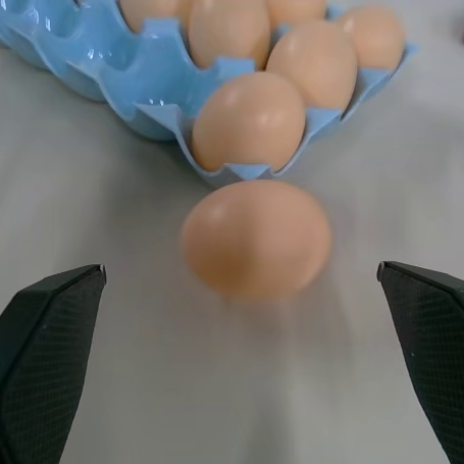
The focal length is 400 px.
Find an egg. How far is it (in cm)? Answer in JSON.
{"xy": [255, 242], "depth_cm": 13.3}
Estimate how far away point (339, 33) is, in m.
0.185
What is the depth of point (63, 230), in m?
0.170
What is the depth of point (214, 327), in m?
0.141
